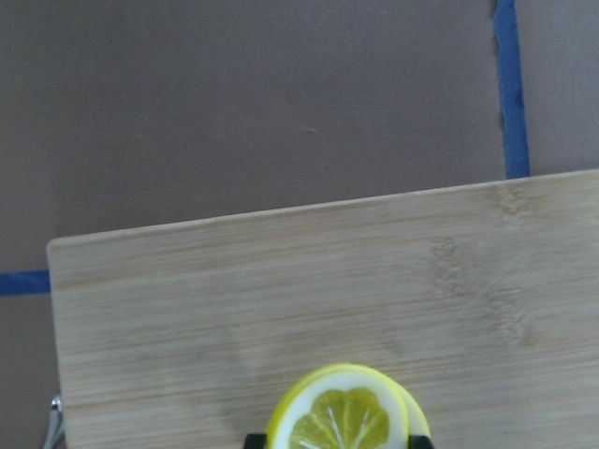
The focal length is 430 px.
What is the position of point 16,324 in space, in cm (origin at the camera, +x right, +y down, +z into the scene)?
(-12.5, 4.4, 18.9)

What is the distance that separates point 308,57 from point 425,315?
12.3cm

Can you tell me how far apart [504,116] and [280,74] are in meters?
0.10

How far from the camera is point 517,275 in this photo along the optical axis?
0.585 ft

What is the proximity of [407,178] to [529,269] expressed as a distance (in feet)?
0.20

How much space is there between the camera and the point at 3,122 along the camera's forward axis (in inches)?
7.59

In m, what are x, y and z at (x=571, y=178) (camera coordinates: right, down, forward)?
(0.113, -0.019, 0.180)

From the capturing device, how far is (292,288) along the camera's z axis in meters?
0.18

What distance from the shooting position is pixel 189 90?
19.3 cm

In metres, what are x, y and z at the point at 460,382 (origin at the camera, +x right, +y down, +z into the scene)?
(0.066, 0.065, 0.177)

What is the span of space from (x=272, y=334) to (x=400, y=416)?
2.35 inches

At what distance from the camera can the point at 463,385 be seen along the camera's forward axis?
0.18 meters

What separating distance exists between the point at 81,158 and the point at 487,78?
0.603 feet

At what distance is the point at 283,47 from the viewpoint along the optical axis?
7.61 inches

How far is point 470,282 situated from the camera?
0.584 ft

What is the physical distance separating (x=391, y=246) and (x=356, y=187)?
3.2 centimetres

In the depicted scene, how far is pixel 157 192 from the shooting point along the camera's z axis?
192 millimetres

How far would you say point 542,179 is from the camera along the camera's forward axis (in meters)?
0.18
